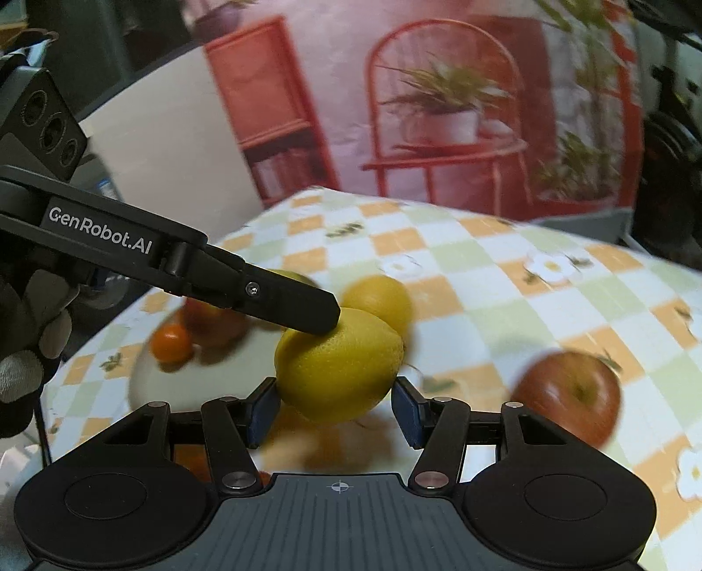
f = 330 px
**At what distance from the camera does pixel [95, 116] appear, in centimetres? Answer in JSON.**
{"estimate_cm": 85.0}

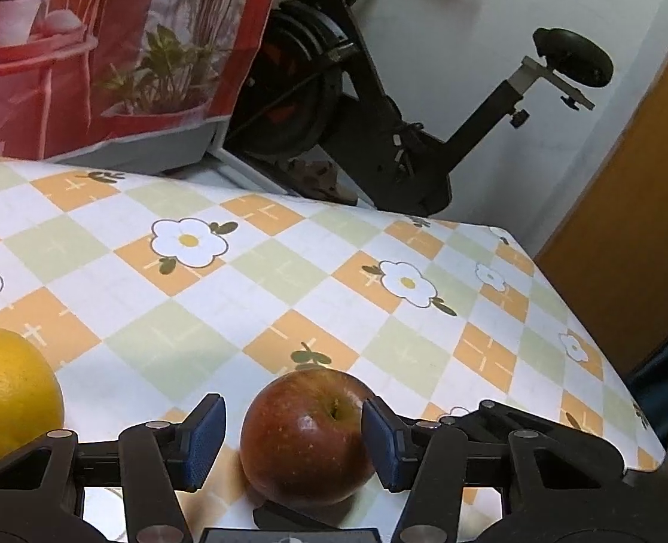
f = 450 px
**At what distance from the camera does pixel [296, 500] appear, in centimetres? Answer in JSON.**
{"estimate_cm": 16.3}

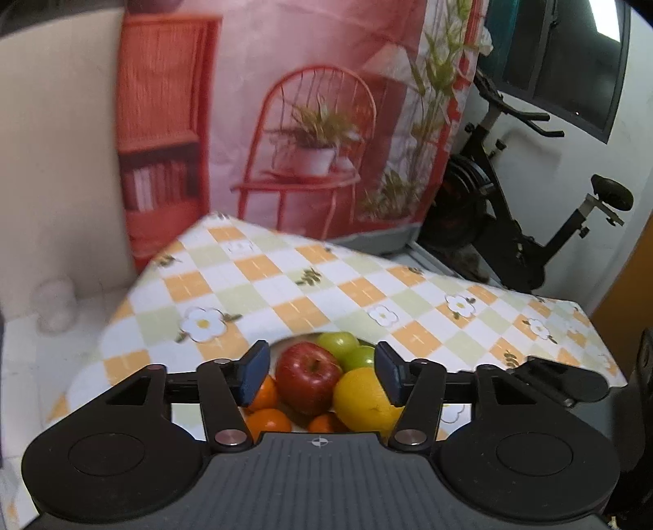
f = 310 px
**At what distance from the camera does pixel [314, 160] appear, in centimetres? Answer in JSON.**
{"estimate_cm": 85.2}

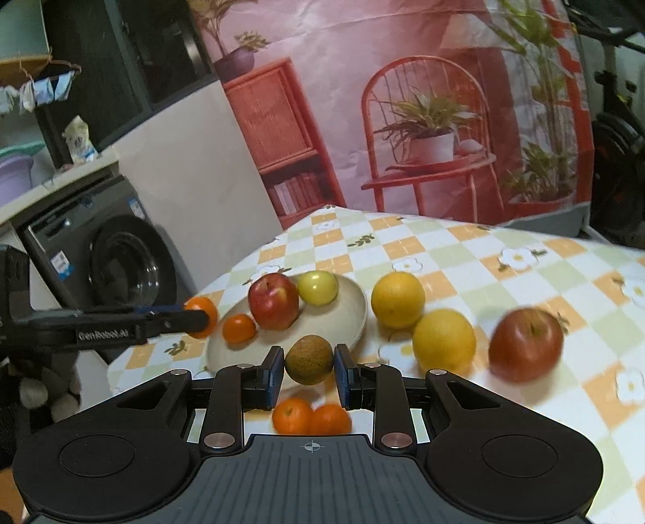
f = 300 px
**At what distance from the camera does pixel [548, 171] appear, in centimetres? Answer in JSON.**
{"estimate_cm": 75.6}

